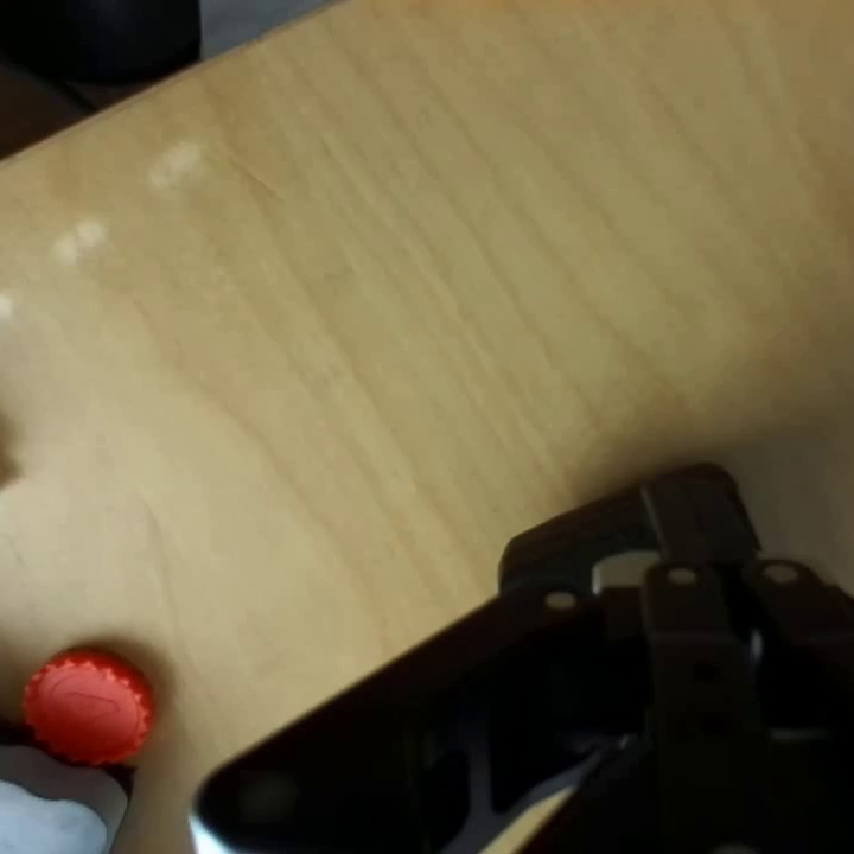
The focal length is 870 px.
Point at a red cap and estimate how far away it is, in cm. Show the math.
Position in the image: (89, 709)
Edge pixels: (26, 686), (150, 727)
Size in pixels = √((150 − 26)² + (727 − 686)²) = 131 px
Physical size ≈ 3.2 cm
Depth = focal length × physical size / size in pixels = 870 × 3.2 / 131 = 21.3 cm
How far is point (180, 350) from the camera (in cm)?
19.3
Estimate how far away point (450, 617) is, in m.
0.21
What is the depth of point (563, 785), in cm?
11.9
